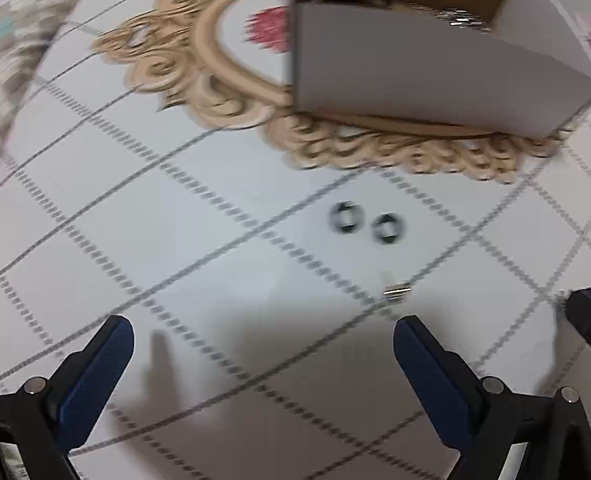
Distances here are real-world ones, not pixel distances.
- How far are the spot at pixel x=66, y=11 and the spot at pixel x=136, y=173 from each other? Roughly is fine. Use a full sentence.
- distance from the spot at pixel x=66, y=11 to the spot at pixel x=136, y=173 is roughly 268 mm
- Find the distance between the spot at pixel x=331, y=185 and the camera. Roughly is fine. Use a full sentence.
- Looking through the camera, the spot at pixel x=331, y=185 is about 149 mm away.
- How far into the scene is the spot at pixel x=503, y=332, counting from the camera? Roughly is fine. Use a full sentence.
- From the viewpoint of this photo, the spot at pixel x=503, y=332 is 137 mm away.
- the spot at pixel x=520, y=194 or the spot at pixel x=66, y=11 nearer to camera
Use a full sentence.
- Between the spot at pixel x=66, y=11 and the spot at pixel x=520, y=194, the nearer to the camera turns out to be the spot at pixel x=520, y=194.
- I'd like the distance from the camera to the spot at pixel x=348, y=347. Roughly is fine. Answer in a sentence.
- The distance between the camera and the spot at pixel x=348, y=347 comes out to 134 mm.
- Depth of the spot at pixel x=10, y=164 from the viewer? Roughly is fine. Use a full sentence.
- Looking through the camera, the spot at pixel x=10, y=164 is about 144 mm away.
